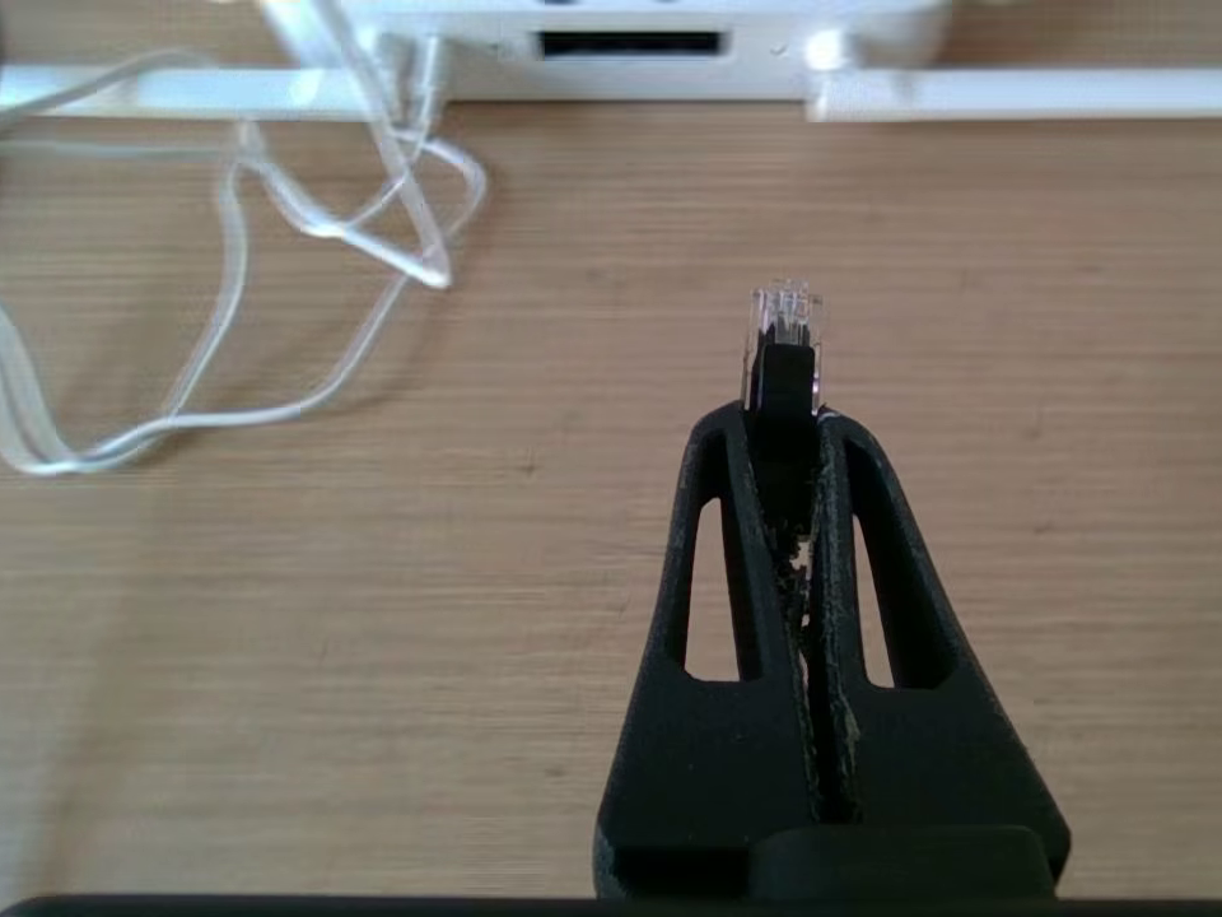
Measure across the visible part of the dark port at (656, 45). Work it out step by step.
Real size: about 5.5 cm
Edge pixels: (539, 45), (724, 45)
Apparent size = 724 - 539 = 185 px
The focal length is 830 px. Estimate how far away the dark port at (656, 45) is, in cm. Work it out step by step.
Distance = focal length * real size / apparent size = 830 * 5.5 / 185 = 24.7 cm
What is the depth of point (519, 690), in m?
0.205
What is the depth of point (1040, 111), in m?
0.246
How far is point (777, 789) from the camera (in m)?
0.072
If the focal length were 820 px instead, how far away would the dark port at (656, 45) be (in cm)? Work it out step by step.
Distance = focal length * real size / apparent size = 820 * 5.5 / 185 = 24.4 cm
